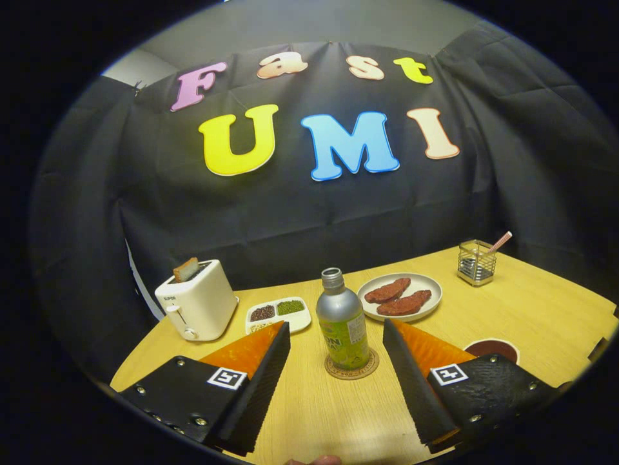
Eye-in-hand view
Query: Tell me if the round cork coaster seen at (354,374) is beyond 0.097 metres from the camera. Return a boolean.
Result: true
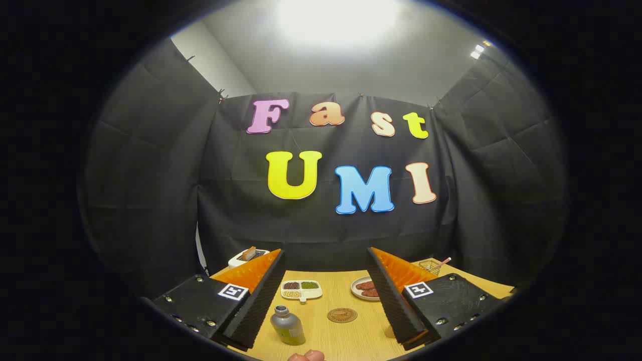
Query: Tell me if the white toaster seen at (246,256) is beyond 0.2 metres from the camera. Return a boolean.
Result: true
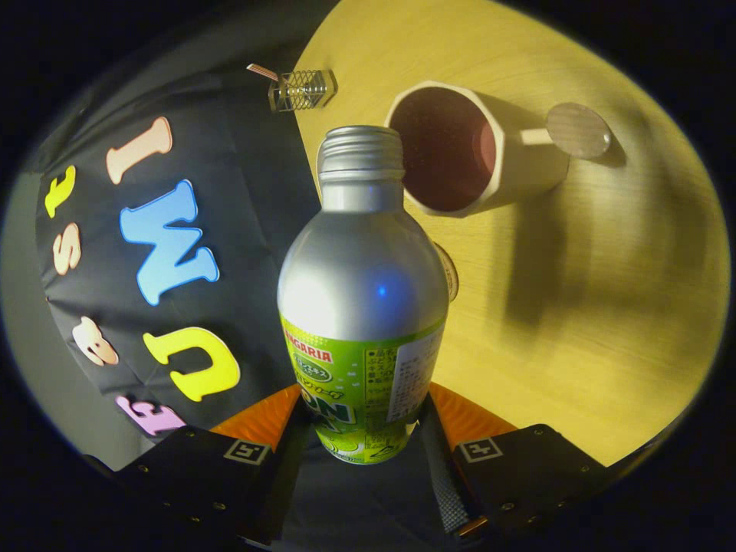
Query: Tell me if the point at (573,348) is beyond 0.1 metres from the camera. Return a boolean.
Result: true
